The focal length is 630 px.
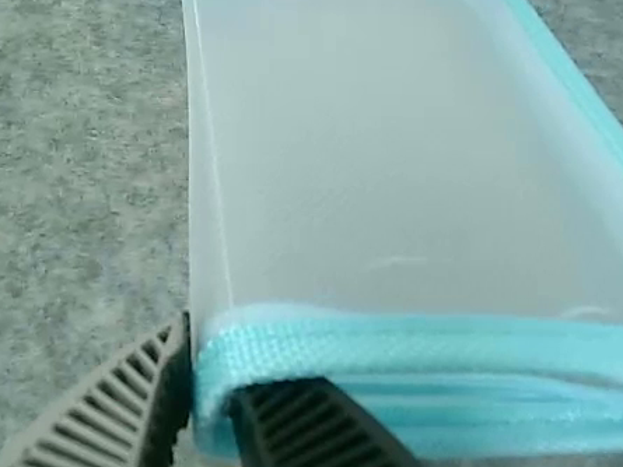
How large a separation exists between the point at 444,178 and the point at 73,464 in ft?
0.496

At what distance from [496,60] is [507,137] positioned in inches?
1.34

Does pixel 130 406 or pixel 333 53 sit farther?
pixel 333 53

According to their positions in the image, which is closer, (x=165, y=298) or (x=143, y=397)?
(x=143, y=397)

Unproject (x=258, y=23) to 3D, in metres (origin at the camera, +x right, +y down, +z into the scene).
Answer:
(-0.019, -0.073, 0.223)

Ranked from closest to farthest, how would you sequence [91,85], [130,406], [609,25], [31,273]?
[130,406] < [31,273] < [91,85] < [609,25]

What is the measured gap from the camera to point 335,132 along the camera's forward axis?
207 mm

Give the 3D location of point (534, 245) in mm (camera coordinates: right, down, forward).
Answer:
(69, 4, 202)

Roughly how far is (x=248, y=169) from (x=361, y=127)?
4.2 cm

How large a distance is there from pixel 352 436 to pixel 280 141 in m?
0.123

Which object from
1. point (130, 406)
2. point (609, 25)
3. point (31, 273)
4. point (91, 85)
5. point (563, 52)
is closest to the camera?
point (130, 406)

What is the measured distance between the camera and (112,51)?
22.1 centimetres

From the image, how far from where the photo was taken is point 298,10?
0.748 feet

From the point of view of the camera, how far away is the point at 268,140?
20.0 centimetres

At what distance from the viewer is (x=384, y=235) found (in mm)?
192

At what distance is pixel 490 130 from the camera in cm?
22.0

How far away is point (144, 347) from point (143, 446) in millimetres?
28

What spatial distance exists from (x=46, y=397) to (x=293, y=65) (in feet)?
0.431

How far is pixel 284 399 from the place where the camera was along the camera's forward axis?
10.4 centimetres

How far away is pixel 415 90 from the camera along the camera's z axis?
0.730ft

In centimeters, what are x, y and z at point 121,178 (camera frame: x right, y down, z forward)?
(-6.2, -1.8, 20.2)

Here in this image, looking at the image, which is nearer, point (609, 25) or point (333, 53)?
point (333, 53)

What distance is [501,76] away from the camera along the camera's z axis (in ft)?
0.764
